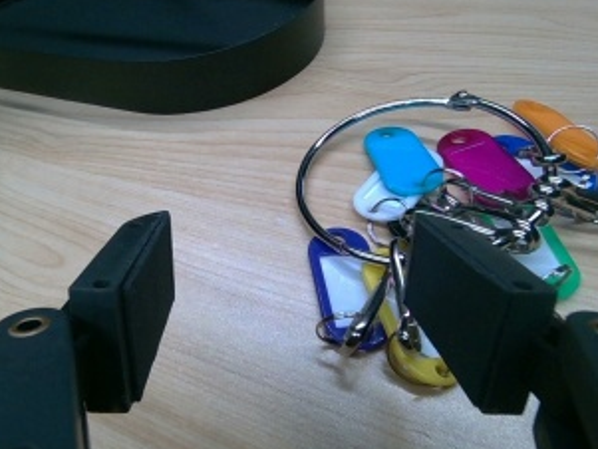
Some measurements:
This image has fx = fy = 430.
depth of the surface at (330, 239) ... 153 mm
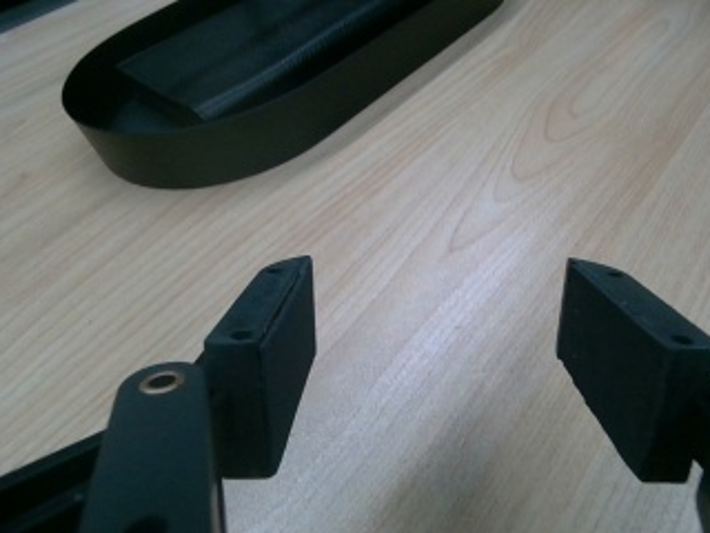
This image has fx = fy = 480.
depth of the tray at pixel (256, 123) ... 212 mm
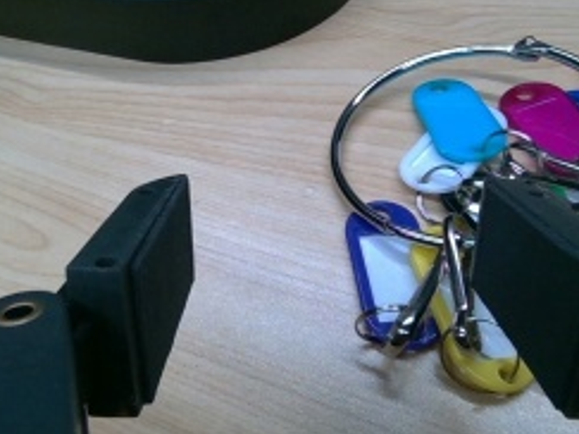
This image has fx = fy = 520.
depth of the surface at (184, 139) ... 190 mm
